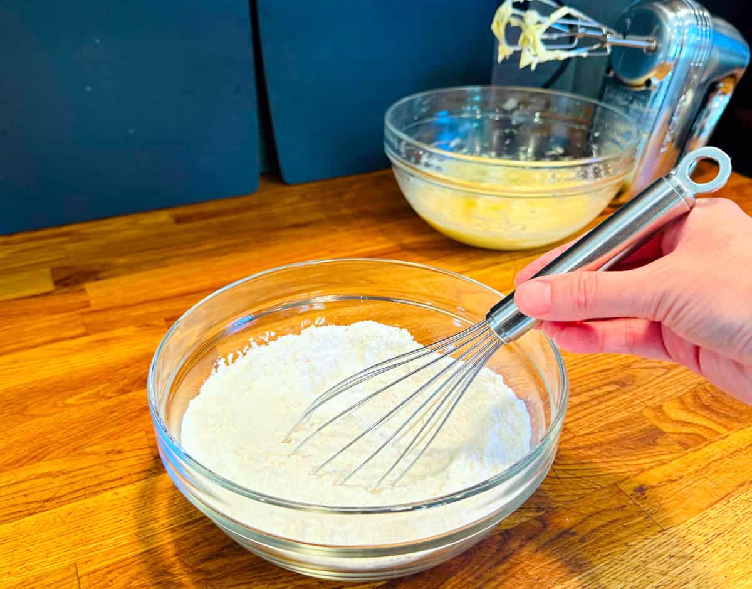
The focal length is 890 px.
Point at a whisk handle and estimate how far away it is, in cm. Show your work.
Location: (621, 233)
Edges: (492, 327), (725, 153)
Size in pixels = √((725 − 492)² + (327 − 153)²) = 291 px
Real size ≈ 12.8 cm
Distance = focal length × real size ÷ size in pixels = 890 × 12.8 ÷ 291 = 39.1 cm
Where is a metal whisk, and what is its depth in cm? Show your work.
Location: (505, 322)
Edges: (316, 469), (725, 156)
Size in pixels = √((725 − 316)² + (469 − 156)²) = 515 px
Real size ≈ 24.1 cm
Distance = focal length × real size ÷ size in pixels = 890 × 24.1 ÷ 515 = 41.6 cm
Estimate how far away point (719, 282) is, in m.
0.373
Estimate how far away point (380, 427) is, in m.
0.445
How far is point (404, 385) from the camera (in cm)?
47.4
